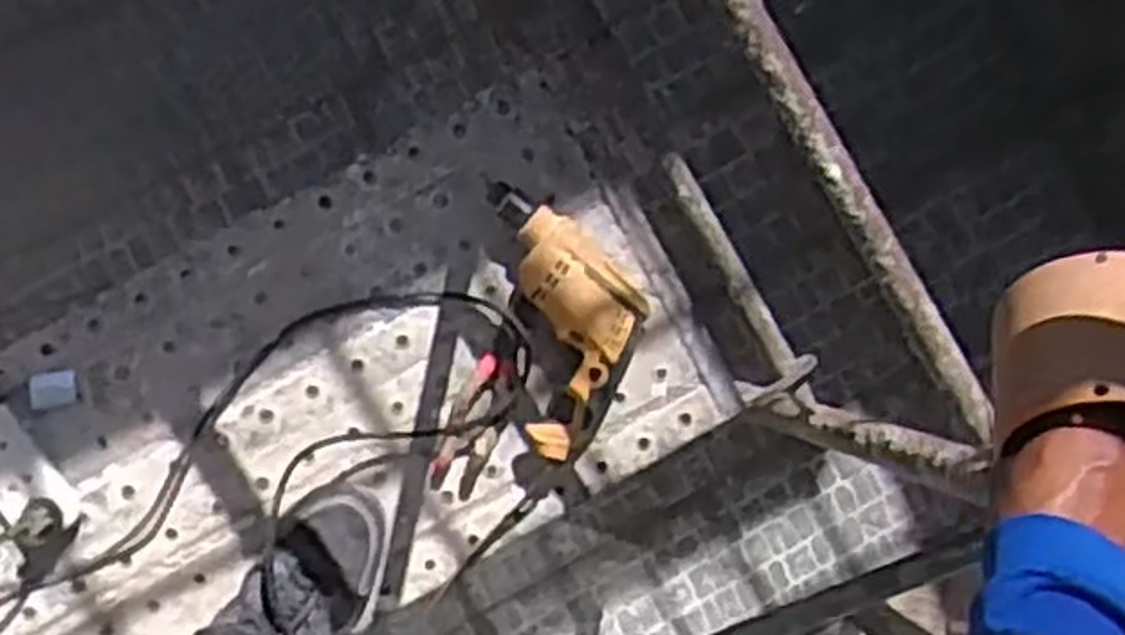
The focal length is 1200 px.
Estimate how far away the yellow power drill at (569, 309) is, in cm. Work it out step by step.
Edges: (510, 183), (556, 461)
True size ≈ 27.8 cm
Apparent size = √((556 − 510)² + (461 − 183)²) = 282 px
Depth = focal length × true size / apparent size = 1200 × 27.8 / 282 = 118.3 cm
